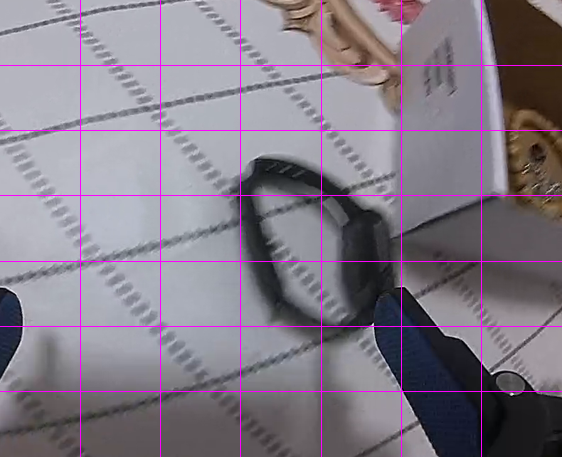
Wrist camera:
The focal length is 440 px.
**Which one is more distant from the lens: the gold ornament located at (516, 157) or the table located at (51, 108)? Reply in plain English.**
The farther one is the gold ornament.

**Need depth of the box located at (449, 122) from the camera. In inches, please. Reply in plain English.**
About 6.6 inches.

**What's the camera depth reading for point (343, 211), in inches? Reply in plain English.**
Estimated at 6.9 inches.

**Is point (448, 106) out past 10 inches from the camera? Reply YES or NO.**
NO

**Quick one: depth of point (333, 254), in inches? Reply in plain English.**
7.4 inches or so.

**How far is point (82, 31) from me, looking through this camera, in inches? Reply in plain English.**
6.7 inches, roughly.

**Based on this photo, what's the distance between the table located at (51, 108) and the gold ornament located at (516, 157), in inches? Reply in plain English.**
It comes to 9.9 inches.

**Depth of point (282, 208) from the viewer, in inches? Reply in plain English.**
Looks like 7.3 inches.

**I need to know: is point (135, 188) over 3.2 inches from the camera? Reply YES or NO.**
YES

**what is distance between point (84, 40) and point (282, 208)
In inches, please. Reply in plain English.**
Roughly 4.6 inches.

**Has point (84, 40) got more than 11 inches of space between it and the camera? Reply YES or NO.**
NO

